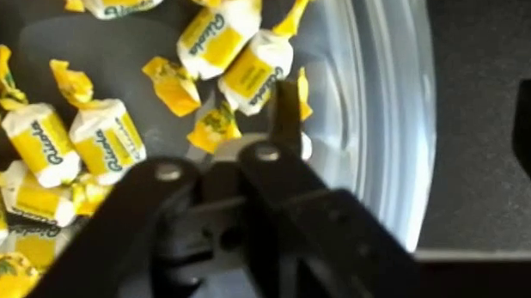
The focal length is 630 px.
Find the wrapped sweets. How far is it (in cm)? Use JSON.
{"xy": [73, 86], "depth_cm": 17.8}
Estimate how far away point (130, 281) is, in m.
0.089
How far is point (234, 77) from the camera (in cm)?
18.4
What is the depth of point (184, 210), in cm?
10.9
